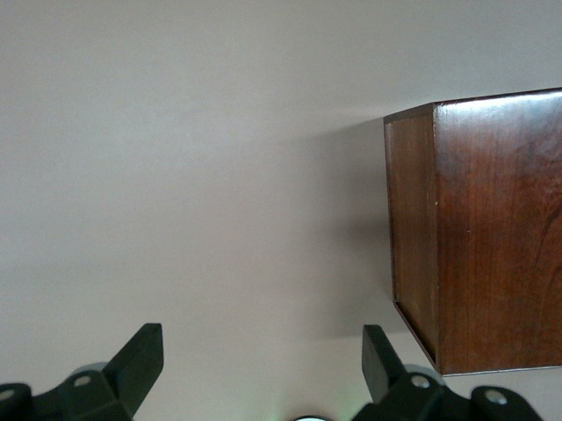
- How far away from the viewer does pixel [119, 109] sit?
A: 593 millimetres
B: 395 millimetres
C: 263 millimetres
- A
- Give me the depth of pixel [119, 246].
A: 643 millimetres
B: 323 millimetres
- A
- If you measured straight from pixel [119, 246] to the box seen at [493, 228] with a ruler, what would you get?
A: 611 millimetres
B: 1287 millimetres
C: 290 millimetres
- A
